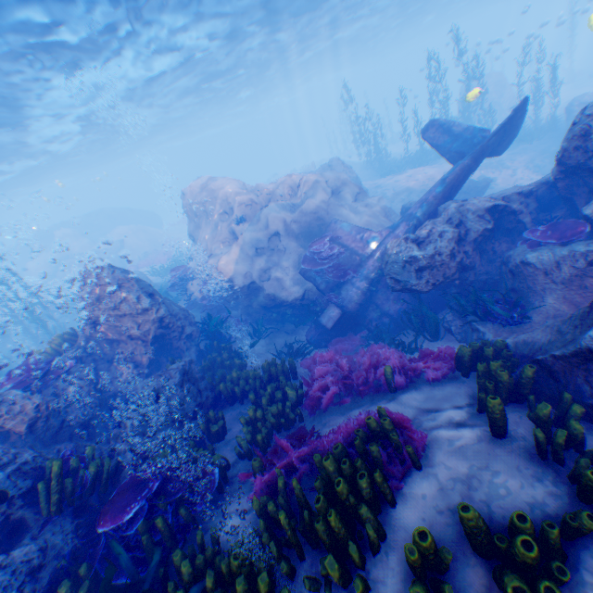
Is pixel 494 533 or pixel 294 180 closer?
pixel 494 533

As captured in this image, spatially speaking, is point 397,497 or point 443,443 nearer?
point 397,497

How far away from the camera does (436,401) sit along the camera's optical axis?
16.2 feet

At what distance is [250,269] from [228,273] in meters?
0.95

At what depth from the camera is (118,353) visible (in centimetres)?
924

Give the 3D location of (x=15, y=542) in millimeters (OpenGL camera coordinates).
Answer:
(-3960, -3465, -4176)

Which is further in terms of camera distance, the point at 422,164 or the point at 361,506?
the point at 422,164

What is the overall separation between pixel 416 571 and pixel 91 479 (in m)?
4.67

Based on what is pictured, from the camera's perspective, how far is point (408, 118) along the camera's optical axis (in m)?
72.4

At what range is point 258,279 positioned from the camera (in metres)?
12.2

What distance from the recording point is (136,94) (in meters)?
23.3

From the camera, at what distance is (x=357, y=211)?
41.9 ft

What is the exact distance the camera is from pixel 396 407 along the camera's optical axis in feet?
17.6

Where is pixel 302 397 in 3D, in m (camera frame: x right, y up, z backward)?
(0.13, -2.25, -6.58)

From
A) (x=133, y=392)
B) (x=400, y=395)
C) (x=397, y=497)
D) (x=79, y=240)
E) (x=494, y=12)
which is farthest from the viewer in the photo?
(x=494, y=12)

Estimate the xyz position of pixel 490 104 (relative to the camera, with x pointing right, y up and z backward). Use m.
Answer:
(19.63, 19.44, -29.98)

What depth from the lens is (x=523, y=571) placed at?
2.62m

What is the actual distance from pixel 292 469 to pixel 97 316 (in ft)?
24.5

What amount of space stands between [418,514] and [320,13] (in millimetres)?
30209

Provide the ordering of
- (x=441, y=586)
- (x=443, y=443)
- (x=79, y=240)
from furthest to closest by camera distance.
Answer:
(x=79, y=240) → (x=443, y=443) → (x=441, y=586)

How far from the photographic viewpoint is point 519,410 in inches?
168

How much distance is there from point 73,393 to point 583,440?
9168 millimetres

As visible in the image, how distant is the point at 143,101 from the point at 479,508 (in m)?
33.3
